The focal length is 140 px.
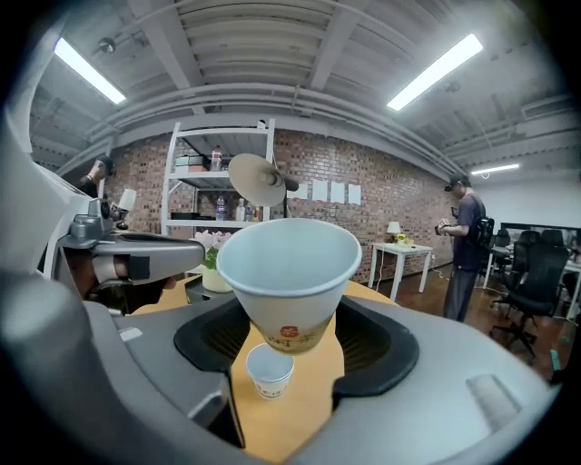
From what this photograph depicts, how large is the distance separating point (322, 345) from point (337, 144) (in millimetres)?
2248

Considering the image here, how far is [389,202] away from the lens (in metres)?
2.003

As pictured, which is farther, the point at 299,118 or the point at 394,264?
the point at 394,264

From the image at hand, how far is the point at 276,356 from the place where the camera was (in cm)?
18.2

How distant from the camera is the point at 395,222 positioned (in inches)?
73.14

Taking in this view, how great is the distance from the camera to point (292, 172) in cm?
172.1

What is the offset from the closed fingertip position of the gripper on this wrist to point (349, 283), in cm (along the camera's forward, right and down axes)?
(53.9, 30.0, 22.7)

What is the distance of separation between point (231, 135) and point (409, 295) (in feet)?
10.179

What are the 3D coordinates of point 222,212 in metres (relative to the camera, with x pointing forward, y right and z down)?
(1.123, -0.616, -0.144)

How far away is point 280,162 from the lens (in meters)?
1.689

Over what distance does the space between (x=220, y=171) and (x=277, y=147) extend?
0.891 m

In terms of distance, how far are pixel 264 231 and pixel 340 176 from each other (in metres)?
2.024

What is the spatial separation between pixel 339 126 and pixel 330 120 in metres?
0.162

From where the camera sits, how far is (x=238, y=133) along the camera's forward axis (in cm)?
103.1

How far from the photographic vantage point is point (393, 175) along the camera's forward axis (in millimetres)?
1995

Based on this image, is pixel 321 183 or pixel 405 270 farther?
pixel 405 270

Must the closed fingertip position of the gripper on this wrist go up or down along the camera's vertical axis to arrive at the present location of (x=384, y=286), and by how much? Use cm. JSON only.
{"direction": "down", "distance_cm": 91.6}

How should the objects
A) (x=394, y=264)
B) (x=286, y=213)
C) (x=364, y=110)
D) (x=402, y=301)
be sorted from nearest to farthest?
(x=286, y=213) → (x=364, y=110) → (x=402, y=301) → (x=394, y=264)

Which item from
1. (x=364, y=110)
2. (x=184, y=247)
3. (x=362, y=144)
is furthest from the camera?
(x=362, y=144)

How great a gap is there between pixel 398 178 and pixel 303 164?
1763mm

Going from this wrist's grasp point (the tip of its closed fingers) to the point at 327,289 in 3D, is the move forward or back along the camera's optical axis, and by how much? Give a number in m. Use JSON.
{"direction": "back", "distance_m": 0.058}

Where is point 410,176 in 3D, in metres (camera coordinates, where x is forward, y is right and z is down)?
(2.077, 2.294, -1.025)

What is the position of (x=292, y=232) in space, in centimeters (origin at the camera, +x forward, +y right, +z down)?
(9.7, 0.0, 0.3)

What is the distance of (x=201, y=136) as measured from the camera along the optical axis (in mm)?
1013

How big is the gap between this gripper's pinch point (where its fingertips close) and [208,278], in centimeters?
40.8

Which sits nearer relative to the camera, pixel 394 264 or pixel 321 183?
pixel 321 183

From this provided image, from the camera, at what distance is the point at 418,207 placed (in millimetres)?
2150
